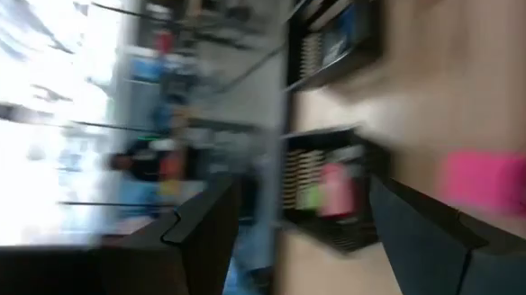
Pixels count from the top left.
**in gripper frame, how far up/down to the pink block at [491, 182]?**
Down by 0.021 meters

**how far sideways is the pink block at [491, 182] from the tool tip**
Right by 0.108 meters

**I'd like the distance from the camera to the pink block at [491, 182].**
0.159 meters

